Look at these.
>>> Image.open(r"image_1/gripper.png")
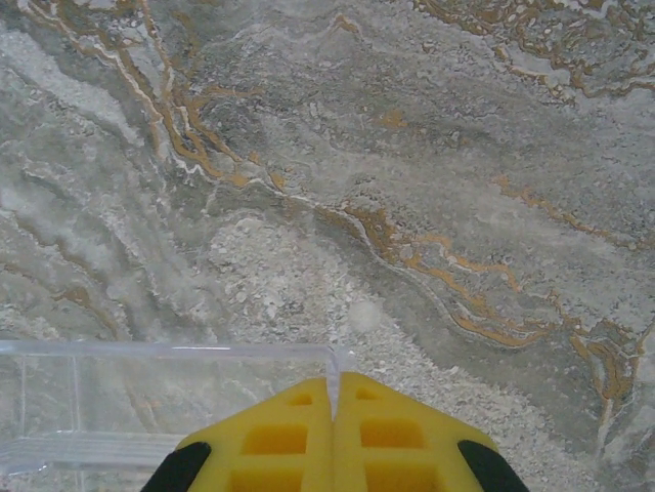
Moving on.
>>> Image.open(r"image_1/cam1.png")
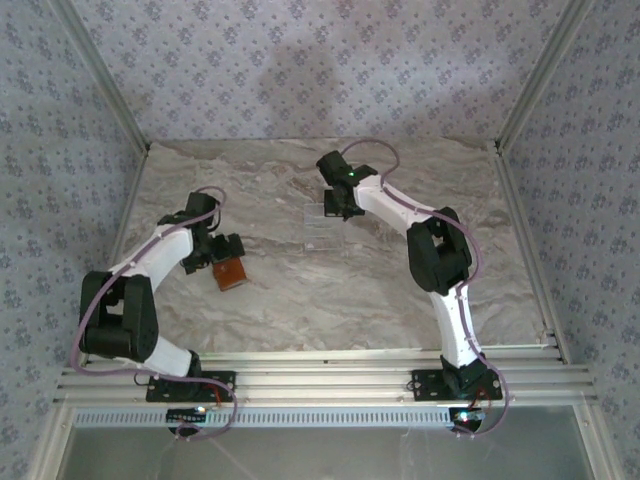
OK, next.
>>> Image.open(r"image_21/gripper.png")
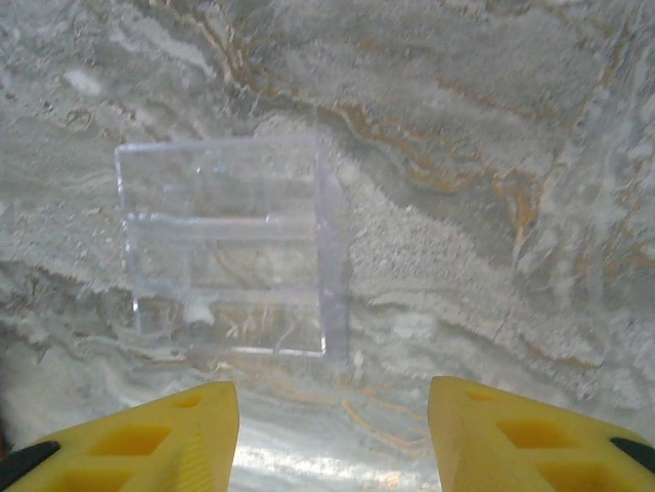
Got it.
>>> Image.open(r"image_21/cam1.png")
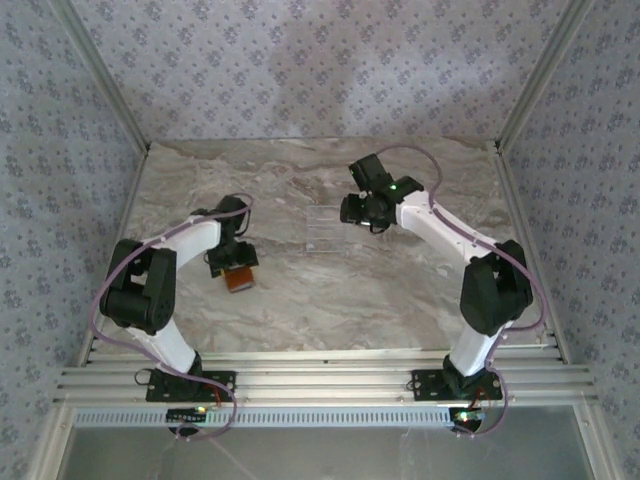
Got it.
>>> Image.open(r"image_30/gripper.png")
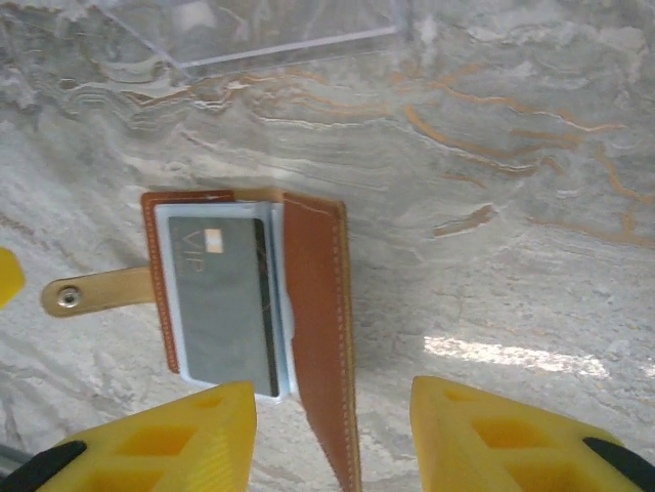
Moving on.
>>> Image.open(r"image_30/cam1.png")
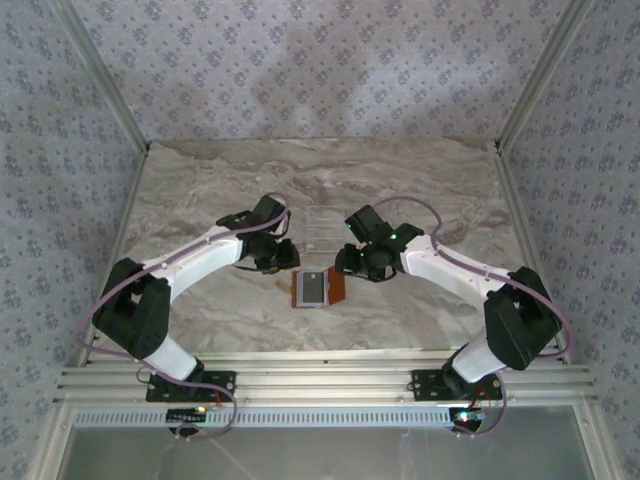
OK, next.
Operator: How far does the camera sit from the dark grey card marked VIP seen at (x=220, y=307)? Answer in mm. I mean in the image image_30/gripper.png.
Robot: Approximately 191 millimetres.
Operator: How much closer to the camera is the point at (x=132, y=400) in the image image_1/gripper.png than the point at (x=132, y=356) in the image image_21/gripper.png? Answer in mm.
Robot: 107 millimetres.
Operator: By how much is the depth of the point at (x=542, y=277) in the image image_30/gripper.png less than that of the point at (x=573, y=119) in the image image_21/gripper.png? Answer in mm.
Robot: 54 millimetres.
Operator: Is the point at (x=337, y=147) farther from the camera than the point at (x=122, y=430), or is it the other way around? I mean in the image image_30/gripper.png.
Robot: The point at (x=337, y=147).
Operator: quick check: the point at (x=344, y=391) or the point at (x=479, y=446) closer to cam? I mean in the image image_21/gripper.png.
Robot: The point at (x=479, y=446).
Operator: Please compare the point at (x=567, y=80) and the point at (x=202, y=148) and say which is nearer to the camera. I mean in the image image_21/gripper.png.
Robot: The point at (x=567, y=80).
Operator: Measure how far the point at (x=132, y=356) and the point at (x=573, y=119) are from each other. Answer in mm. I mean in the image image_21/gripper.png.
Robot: Approximately 297 millimetres.
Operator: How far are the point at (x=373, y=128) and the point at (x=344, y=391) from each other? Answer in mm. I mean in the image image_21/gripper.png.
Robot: Approximately 151 millimetres.
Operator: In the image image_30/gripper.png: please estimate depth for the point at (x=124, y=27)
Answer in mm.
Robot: Approximately 195 millimetres.
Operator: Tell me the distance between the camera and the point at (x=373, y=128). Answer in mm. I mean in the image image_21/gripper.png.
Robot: Approximately 227 millimetres.
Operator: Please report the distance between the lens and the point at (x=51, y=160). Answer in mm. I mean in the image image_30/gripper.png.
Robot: Approximately 238 millimetres.
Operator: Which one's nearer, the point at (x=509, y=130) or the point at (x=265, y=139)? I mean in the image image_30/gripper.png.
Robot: The point at (x=509, y=130).
